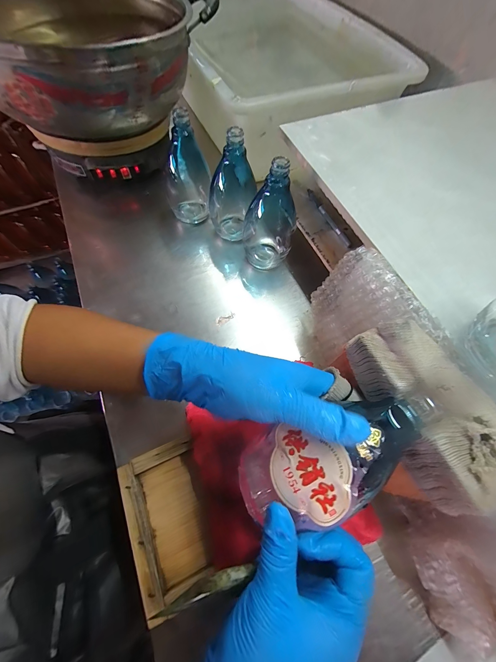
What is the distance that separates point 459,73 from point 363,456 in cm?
73.6

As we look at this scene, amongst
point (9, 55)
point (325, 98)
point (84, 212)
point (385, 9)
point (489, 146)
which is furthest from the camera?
point (385, 9)

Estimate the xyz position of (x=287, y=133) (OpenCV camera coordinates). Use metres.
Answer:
(0.054, -0.267, 0.336)

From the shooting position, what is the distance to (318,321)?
319 mm

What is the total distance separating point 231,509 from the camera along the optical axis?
20.3 centimetres

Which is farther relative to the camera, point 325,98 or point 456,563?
point 325,98

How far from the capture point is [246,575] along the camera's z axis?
0.492 ft

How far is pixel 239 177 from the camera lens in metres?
0.360

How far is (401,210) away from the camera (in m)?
0.279

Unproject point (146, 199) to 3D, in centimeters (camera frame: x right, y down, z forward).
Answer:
(-19.1, -24.7, 46.6)

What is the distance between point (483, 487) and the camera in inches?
5.83

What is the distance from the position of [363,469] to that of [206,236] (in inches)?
15.59

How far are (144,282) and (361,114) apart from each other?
39.6 cm

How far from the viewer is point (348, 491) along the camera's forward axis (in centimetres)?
14.6

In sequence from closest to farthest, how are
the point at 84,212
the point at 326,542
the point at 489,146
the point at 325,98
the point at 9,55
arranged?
the point at 326,542, the point at 9,55, the point at 489,146, the point at 325,98, the point at 84,212

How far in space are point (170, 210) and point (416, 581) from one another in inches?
22.87

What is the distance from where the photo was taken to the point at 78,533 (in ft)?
0.786

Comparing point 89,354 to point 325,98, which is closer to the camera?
point 89,354

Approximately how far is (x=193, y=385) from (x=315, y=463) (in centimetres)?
9.7

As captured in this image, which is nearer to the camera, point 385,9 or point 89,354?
point 89,354

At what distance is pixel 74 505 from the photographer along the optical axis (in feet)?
0.830

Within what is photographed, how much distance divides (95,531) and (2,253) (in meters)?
1.241

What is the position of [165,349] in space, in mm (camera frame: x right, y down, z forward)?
(-63, 14, 191)
